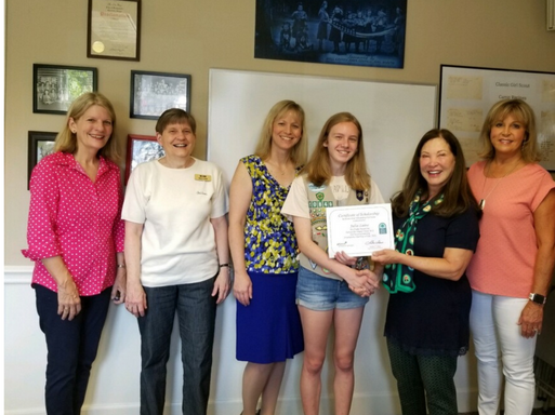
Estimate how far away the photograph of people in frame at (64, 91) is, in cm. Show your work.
Edge pixels: (32, 89), (97, 89)
Physical size ≈ 32.2 cm
Size in pixels = 97 − 32 = 65 px
Focal length ≈ 470 px
Depth = focal length × physical size ÷ size in pixels = 470 × 32.2 ÷ 65 = 232.8 cm
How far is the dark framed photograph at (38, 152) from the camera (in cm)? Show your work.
Edge pixels: (29, 130), (27, 189)
Physical size ≈ 29.6 cm
Size in pixels = √((29 − 27)² + (189 − 130)²) = 59 px
Depth = focal length × physical size ÷ size in pixels = 470 × 29.6 ÷ 59 = 235.8 cm
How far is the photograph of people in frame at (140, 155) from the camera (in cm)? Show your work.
Edge pixels: (127, 135), (127, 182)
Physical size ≈ 24.1 cm
Size in pixels = 182 − 135 = 47 px
Depth = focal length × physical size ÷ size in pixels = 470 × 24.1 ÷ 47 = 241.0 cm
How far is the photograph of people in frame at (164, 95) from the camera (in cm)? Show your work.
Edge pixels: (130, 95), (190, 95)
Physical size ≈ 31.3 cm
Size in pixels = 190 − 130 = 60 px
Depth = focal length × physical size ÷ size in pixels = 470 × 31.3 ÷ 60 = 245.2 cm
